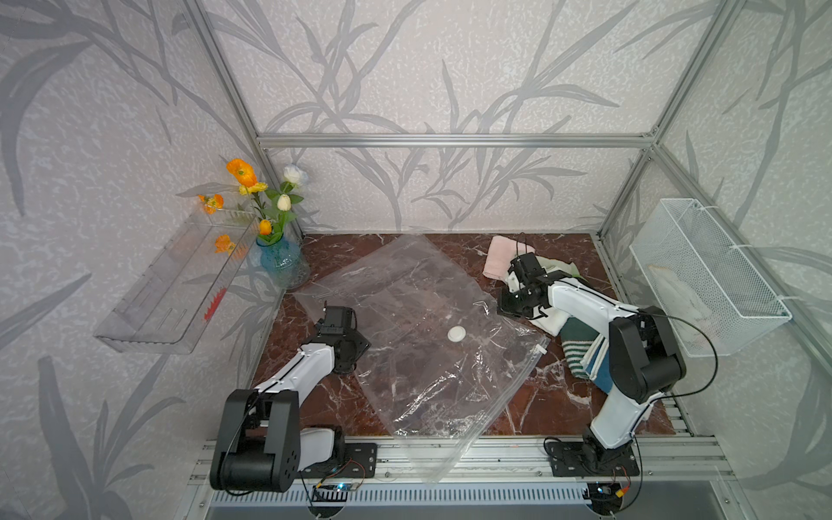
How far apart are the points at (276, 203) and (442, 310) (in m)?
0.58
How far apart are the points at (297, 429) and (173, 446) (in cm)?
47.1
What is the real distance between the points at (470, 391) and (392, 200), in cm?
69.8
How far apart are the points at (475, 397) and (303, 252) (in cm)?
78.9
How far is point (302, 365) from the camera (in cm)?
54.3
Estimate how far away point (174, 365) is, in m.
0.69
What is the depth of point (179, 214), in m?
0.71
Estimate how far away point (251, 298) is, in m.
0.98
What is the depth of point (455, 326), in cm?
97.6
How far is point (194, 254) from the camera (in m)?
0.75
